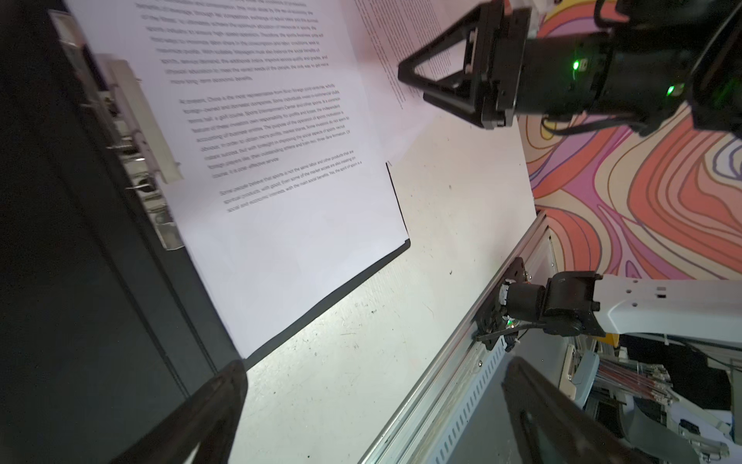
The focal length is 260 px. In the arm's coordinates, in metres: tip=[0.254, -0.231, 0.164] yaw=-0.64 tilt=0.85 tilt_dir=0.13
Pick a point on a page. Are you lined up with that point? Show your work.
Page: at (284, 208)
Where the gripper would land if lowered vertically: (251, 308)
Error right in the picture ~ 0.024 m
Error up in the picture ~ 0.079 m
Picture right, in the arm's axes = (cos(yaw), sin(yaw)) = (cos(-0.64), sin(-0.64)) = (0.802, -0.597)
Picture up, in the arm's axes = (-sin(yaw), cos(yaw)) = (0.597, 0.802)
Move = error right * picture right + error up * picture up = 0.024 * (0.802, -0.597) + 0.079 * (0.597, 0.802) = (0.066, 0.049) m
Target = tip + move = (0.254, -0.231) + (0.066, 0.049) = (0.320, -0.182) m
Length of the move = sqrt(0.066**2 + 0.049**2) = 0.082 m
Lined up (within 0.02 m)? 0.082 >= 0.02, so no
